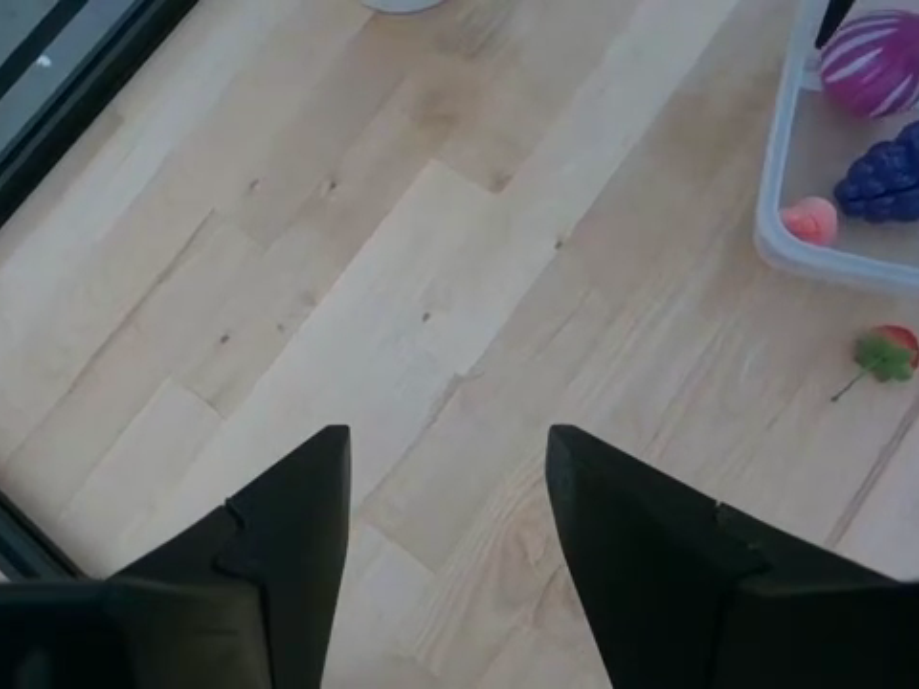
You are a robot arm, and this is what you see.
the strawberry at (887, 345) L/R of the gripper:
Right.
sideways alignment to the small pink toy fruit at (810, 219):
Right: 7.6 inches.
forward reach from the jaw tips to the strawberry at (887, 345):
7.2 inches.
